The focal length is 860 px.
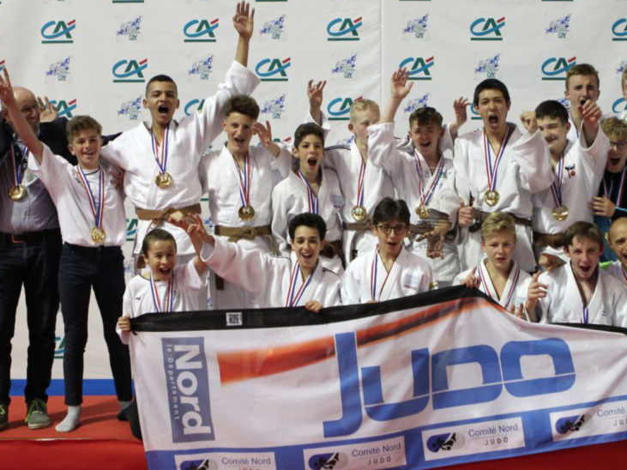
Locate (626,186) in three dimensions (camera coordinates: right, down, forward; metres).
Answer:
(1.92, -0.30, 5.21)

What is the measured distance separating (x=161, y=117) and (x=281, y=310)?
161cm

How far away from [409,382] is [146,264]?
164 centimetres

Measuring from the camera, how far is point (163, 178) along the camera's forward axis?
5.12 meters

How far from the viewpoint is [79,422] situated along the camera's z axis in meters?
4.95

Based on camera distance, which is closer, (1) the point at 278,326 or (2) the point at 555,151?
(1) the point at 278,326

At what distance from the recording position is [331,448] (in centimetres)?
424

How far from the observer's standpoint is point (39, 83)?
21.5 ft

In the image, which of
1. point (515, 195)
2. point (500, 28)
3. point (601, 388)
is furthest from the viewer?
point (500, 28)

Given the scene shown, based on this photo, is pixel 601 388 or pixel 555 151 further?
pixel 555 151

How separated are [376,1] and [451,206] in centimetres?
197

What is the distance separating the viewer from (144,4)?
21.3 feet

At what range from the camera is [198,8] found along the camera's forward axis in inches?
255

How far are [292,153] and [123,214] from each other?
113 centimetres

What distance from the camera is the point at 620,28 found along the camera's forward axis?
6281 millimetres

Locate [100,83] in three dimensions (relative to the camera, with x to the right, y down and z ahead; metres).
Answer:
(-1.59, -1.14, 6.54)

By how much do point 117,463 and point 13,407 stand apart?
4.02 ft

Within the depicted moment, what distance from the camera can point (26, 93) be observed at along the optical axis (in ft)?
17.0

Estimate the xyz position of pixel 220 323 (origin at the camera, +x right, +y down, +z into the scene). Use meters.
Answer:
(-0.47, 0.44, 4.33)

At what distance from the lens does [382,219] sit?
479cm

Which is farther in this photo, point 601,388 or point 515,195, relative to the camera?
point 515,195

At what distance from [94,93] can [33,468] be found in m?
3.02

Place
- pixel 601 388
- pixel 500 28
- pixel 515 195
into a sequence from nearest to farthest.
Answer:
pixel 601 388 → pixel 515 195 → pixel 500 28
